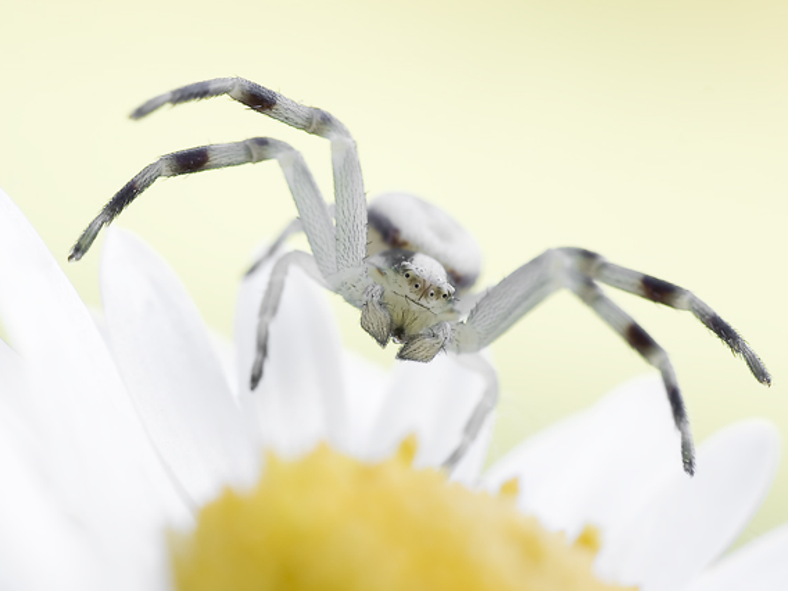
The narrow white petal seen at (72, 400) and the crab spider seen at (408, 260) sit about 0.013 meters from each other.
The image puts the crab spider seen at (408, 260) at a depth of 0.044 meters.
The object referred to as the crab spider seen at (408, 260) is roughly 0.016 meters long.
